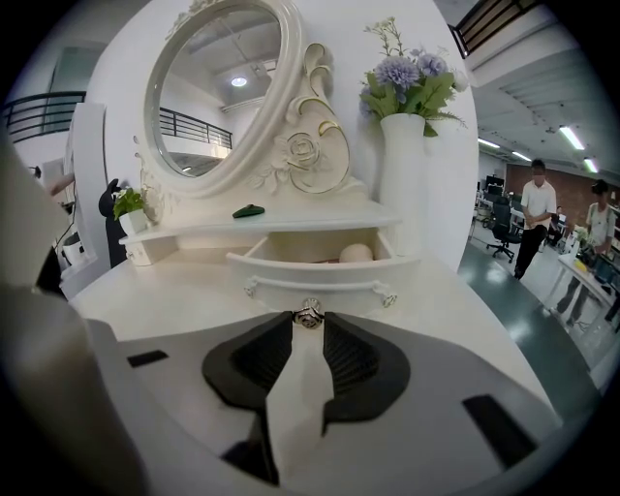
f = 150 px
Prompt: How far off is the white vase seen at (402, 183) from the drawer seen at (319, 276)?
Response: Roughly 212 millimeters in a straight line.

Prompt: distance camera the white vase seen at (402, 183)
Response: Approximately 207 millimeters.

Prompt: Note to self: check how much farther the spot at (431, 283) is from the camera than the drawer seen at (319, 276).
Response: I'd say 60 millimeters.

Prompt: please estimate depth for the spot at (336, 132)
Response: Its depth is about 219 millimeters.

Prompt: Okay, the spot at (216, 319) versus the spot at (225, 257): which one's closer to the camera?
Response: That would be the spot at (216, 319).

Prompt: Compared with the spot at (391, 300), is the spot at (394, 124) farther from the camera?
Response: yes

